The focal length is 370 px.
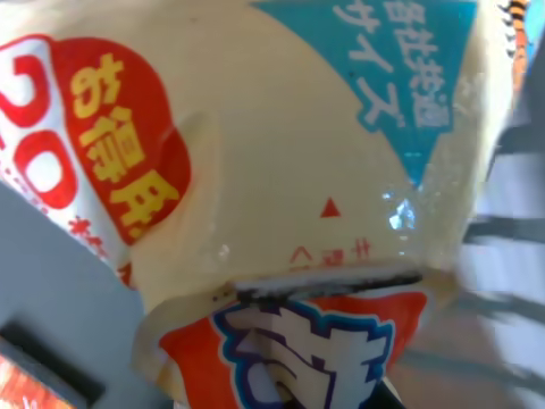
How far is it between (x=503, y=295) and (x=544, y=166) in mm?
57

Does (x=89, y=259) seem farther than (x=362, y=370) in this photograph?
Yes

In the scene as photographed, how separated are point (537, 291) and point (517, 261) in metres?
0.01

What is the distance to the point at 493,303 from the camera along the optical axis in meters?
0.15

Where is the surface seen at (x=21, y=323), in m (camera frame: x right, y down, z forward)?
(-0.149, 0.071, 0.228)

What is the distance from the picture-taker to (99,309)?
248mm

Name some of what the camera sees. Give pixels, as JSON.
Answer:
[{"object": "cream snack bag", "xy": [271, 148]}]

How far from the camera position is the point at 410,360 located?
0.616 feet

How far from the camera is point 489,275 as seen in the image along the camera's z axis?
5.85 inches

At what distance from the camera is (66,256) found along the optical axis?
0.799ft

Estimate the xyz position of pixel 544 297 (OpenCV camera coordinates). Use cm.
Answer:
(10.5, 3.6, 13.4)

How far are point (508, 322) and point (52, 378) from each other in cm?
24.2

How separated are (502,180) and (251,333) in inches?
4.47

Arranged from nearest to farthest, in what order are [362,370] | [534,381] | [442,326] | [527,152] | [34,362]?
[362,370]
[527,152]
[534,381]
[442,326]
[34,362]

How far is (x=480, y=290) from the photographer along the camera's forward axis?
0.15 m

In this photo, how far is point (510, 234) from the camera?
0.449ft

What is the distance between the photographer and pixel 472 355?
0.540ft

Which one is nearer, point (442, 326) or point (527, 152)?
point (527, 152)
